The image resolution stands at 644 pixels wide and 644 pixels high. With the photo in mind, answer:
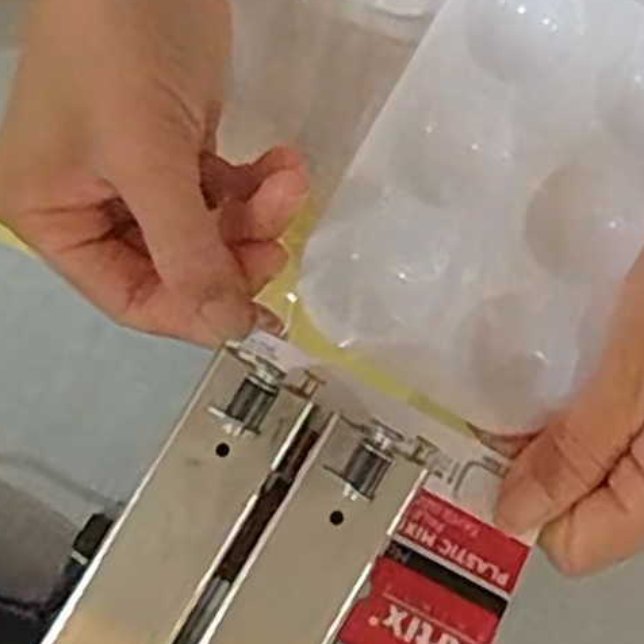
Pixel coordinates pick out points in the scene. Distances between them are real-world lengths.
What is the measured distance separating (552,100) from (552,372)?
7.5 cm

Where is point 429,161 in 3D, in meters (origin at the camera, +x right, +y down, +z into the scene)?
(0.030, -0.045, 0.272)

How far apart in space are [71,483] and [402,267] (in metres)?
0.148

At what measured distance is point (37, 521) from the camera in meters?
0.342

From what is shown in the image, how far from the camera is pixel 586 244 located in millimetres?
266

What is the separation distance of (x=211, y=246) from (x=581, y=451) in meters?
0.107

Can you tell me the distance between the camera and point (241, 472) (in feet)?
0.746

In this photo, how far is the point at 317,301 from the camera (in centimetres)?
27.3

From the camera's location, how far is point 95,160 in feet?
0.814

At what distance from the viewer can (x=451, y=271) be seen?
27.0 cm

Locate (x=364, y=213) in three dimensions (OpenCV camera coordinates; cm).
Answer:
(1.2, -3.1, 27.4)

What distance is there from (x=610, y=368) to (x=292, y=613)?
0.097m

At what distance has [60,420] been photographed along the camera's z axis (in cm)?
34.9

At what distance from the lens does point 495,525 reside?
26.6 cm

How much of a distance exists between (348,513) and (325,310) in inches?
2.66

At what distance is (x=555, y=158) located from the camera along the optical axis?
26.9cm

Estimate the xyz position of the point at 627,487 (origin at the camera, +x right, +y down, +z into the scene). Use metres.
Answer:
(0.076, 0.041, 0.247)
